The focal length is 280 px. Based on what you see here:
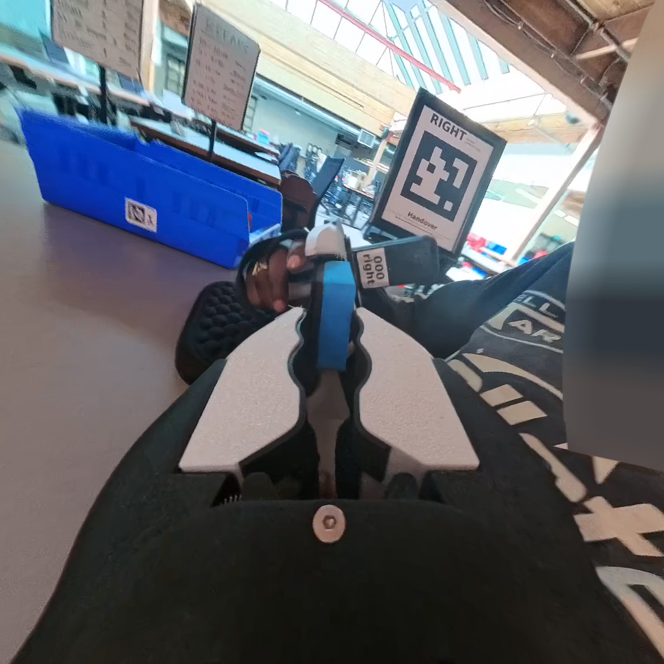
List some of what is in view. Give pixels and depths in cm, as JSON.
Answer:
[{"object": "marker sign", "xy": [438, 176], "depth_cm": 64.7}, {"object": "black backing", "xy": [320, 308], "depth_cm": 13.2}, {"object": "blue bin", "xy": [144, 194], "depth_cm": 36.1}, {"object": "grey table", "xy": [72, 323], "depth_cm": 22.0}]

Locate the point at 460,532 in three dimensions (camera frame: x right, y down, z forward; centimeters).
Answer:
(2.2, 3.5, 4.8)

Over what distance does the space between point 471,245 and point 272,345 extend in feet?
17.502

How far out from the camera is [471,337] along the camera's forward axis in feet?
1.112

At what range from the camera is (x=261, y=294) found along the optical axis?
247 millimetres

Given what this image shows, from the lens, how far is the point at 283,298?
0.240 m

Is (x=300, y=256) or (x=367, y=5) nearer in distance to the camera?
(x=300, y=256)

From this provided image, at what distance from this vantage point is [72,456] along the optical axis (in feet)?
0.476

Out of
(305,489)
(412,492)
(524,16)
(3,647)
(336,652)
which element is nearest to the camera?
(336,652)

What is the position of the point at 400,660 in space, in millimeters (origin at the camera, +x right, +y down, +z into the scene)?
(9, 43, 36)

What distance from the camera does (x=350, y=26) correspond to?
4740mm

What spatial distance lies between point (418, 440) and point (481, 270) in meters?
4.370

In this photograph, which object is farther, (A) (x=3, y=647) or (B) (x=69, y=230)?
(B) (x=69, y=230)

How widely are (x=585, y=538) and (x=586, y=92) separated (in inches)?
229.06

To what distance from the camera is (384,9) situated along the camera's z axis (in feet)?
14.413

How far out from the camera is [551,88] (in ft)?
12.133

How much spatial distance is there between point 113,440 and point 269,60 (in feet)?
22.615

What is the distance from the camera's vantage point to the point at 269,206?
54.4 centimetres
